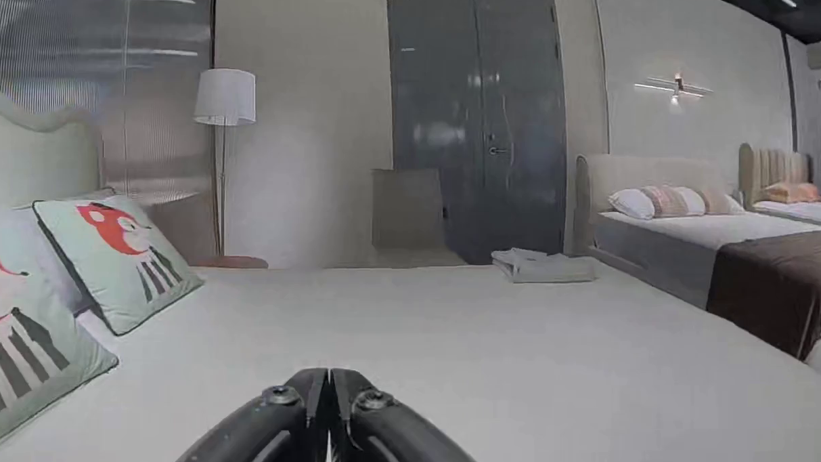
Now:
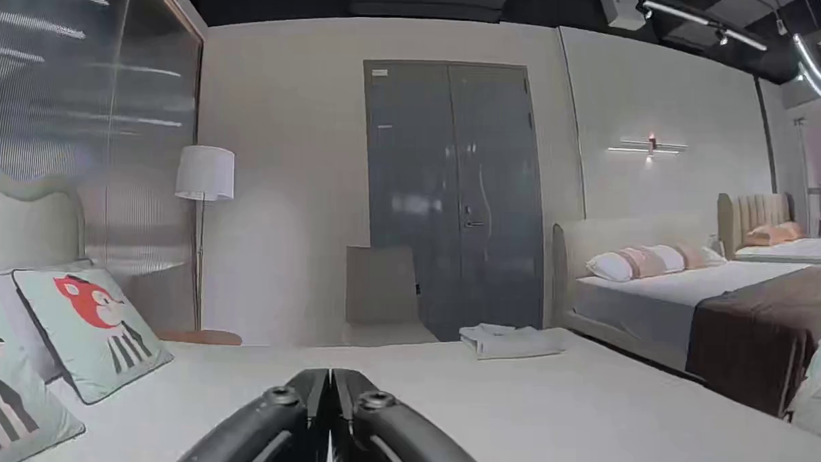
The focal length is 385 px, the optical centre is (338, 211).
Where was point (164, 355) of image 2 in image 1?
[194, 280]
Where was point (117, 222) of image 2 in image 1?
[137, 151]
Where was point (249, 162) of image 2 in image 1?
[270, 85]
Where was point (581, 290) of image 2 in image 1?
[603, 224]
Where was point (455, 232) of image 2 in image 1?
[479, 158]
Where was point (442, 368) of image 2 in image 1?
[472, 297]
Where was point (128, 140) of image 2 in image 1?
[145, 67]
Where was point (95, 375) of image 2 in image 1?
[125, 304]
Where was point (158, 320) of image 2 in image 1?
[184, 246]
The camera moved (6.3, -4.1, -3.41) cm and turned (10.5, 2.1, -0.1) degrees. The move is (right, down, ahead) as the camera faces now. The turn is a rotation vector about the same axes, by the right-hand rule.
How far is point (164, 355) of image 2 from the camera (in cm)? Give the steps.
Same point in image 1: (194, 280)
Lens distortion: too large to triangulate
Estimated depth ≈ 109.1 cm
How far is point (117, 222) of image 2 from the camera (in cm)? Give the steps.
Same point in image 1: (137, 151)
Lens distortion: too large to triangulate
Estimated depth ≈ 185.1 cm
